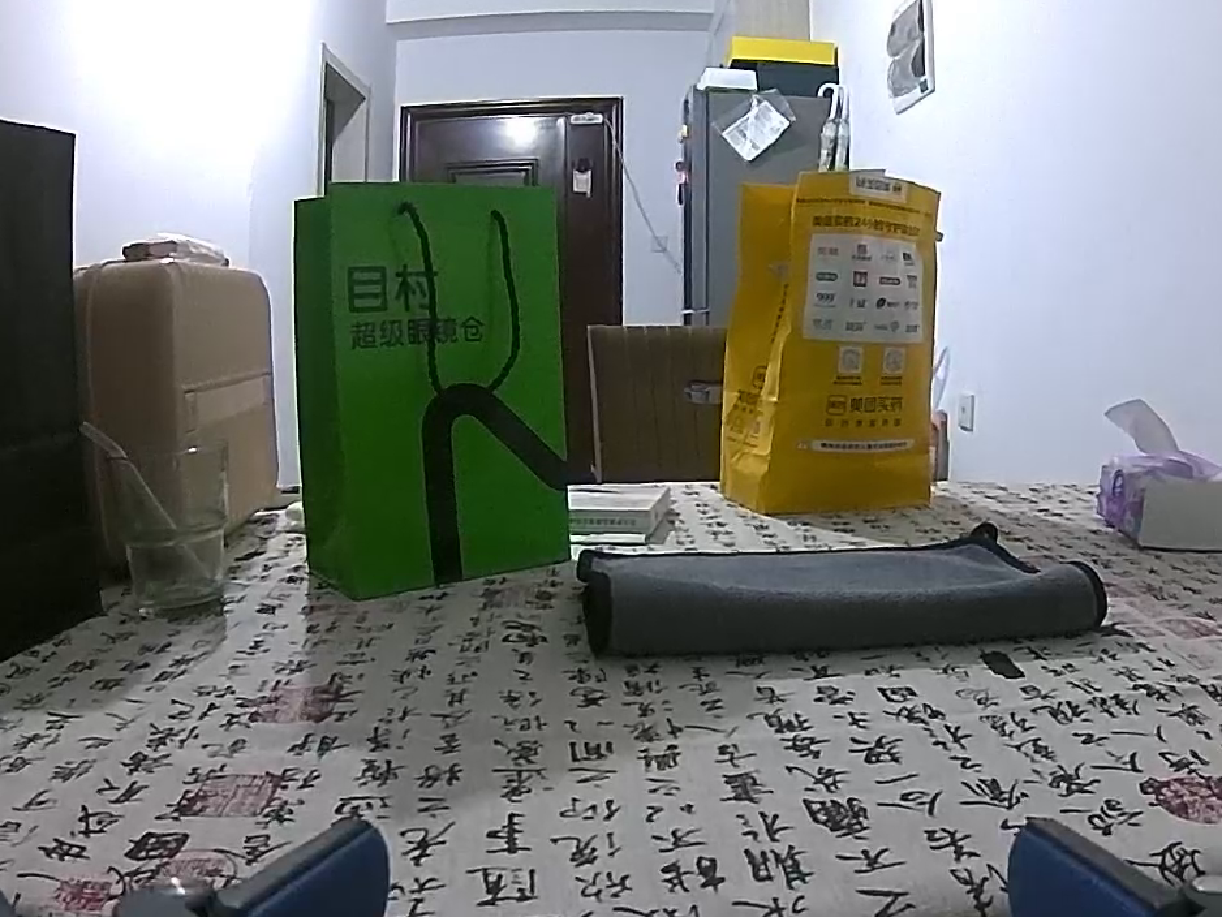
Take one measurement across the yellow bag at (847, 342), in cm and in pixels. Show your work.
Real size ≈ 19.3 cm
Edge pixels: (727, 340), (931, 345)
Size in pixels = √((931 - 727)² + (345 - 340)²) = 204 px
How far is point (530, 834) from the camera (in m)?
0.33
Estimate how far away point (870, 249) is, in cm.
79.9
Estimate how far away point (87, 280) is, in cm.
56.5
